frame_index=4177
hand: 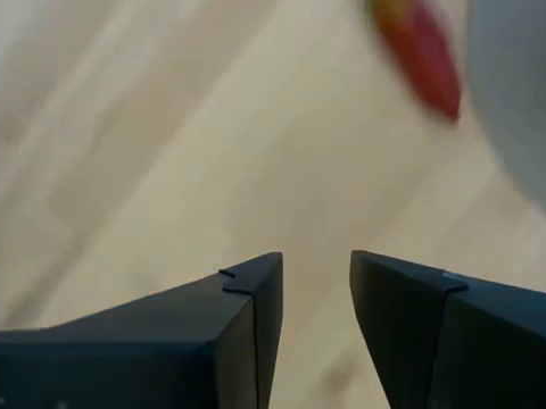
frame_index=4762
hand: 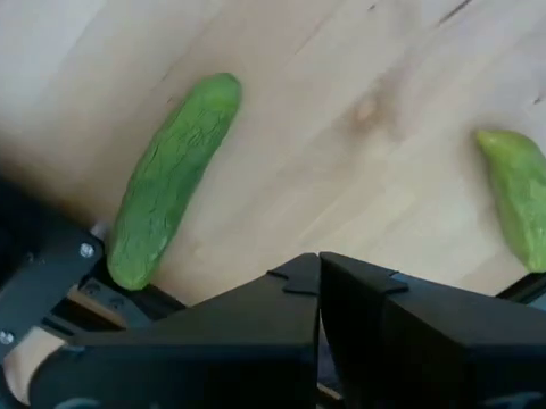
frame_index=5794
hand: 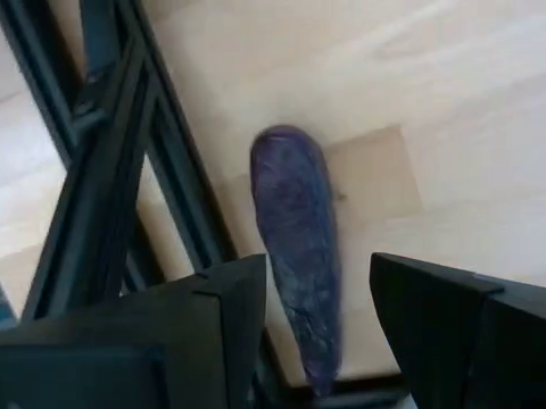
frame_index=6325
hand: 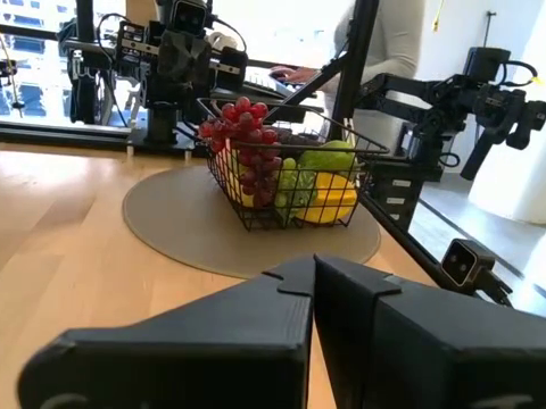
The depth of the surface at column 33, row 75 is 306 centimeters.
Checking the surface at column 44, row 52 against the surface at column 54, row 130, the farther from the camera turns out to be the surface at column 44, row 52.
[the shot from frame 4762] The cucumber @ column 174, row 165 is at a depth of 21 centimeters.
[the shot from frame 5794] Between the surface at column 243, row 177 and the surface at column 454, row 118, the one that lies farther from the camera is the surface at column 243, row 177.
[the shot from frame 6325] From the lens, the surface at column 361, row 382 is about 7 centimeters away.
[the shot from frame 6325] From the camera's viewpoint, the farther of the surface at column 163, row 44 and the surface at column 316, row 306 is the surface at column 163, row 44.
